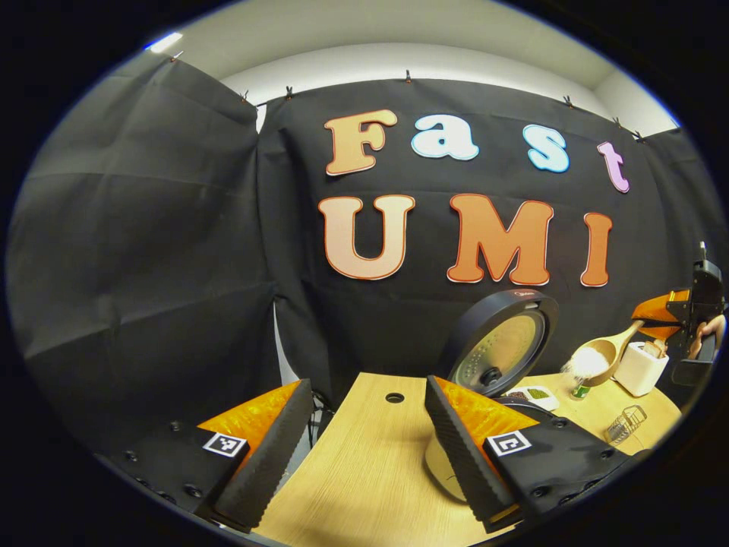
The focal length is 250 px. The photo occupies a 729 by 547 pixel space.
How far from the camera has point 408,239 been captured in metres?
0.757

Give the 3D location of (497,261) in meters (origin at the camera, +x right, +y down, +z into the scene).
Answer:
(0.417, -0.044, 0.683)

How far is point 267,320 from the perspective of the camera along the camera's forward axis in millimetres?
922

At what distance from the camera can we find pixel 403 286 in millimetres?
795

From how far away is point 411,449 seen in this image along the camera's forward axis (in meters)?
0.408

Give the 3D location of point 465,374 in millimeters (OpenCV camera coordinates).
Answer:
(163, 183, 334)

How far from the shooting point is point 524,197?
635mm

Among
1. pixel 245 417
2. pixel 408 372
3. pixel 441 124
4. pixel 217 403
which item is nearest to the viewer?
pixel 245 417

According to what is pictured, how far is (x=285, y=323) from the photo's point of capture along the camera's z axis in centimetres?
99.0

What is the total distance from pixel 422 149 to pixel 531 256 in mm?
546

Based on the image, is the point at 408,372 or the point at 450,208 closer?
the point at 450,208

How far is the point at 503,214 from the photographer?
657 mm

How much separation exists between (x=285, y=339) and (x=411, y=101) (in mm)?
1241

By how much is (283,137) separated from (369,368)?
116.6 cm

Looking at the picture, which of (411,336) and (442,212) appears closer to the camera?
(442,212)

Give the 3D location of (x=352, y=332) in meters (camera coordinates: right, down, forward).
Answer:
(-0.046, 0.258, 0.910)

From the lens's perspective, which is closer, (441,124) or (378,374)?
(441,124)

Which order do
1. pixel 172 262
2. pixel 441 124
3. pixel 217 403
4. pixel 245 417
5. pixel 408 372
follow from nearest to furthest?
1. pixel 245 417
2. pixel 172 262
3. pixel 217 403
4. pixel 441 124
5. pixel 408 372

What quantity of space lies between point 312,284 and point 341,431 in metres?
0.642

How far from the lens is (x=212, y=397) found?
22.22 inches

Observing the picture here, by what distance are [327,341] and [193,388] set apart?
0.639 meters

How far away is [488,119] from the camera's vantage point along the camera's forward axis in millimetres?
632

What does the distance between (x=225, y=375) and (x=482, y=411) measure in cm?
81.6
